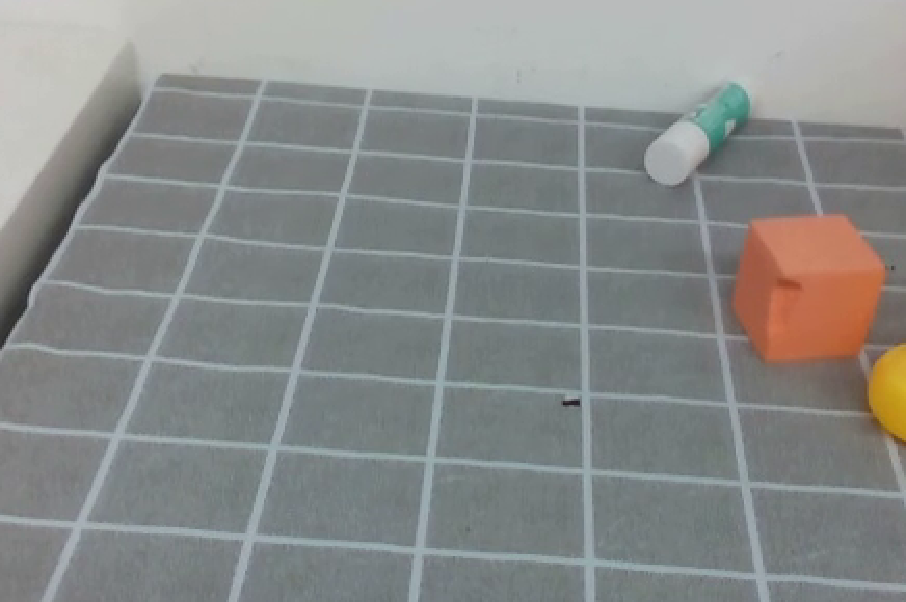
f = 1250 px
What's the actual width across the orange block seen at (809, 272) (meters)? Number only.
0.050
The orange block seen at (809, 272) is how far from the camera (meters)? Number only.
0.422
